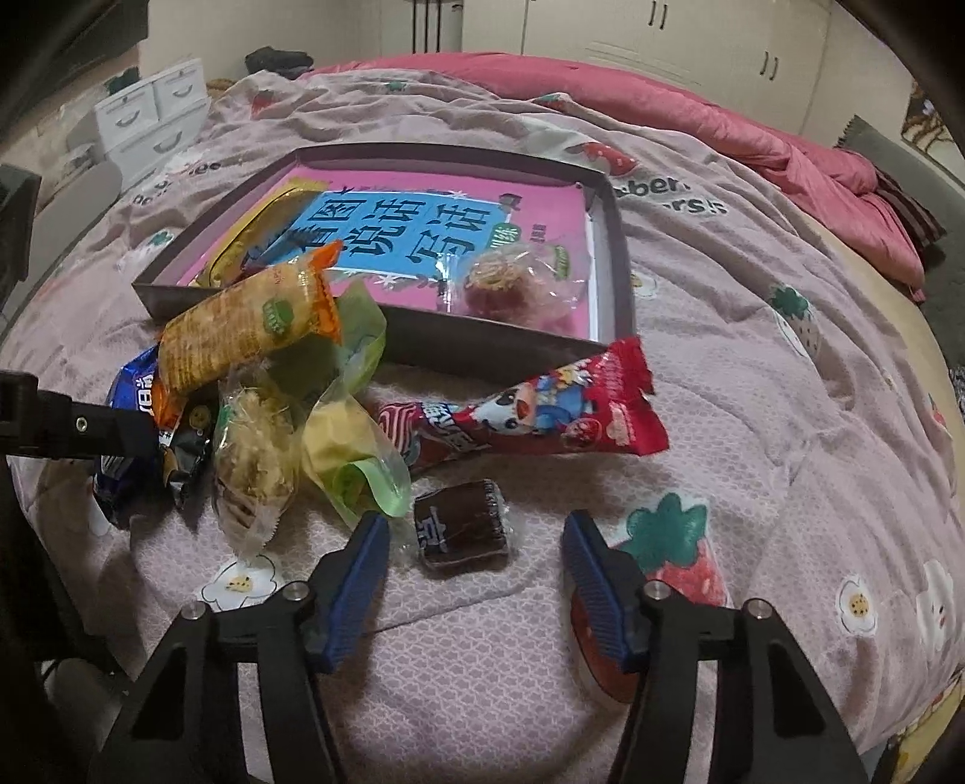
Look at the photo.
If a marble started at the orange-ended cracker pack and rolled straight toward the left edge of the photo, would it cross the photo's centre line? No.
If the brown wrapped cake and the small black packet located at (187, 453) were accidentally swapped, on which side of the small black packet located at (187, 453) would the brown wrapped cake then be, left or right? Left.
On a slide of this picture viewed from its reverse side, which way from the red candy packet located at (543, 410) is the small black packet located at (187, 453), right or left? Right.
A tight bounding box around the orange-ended cracker pack must grow to also include the brown wrapped cake. Which side edge has to be pushed outward, the left or right one? Right.
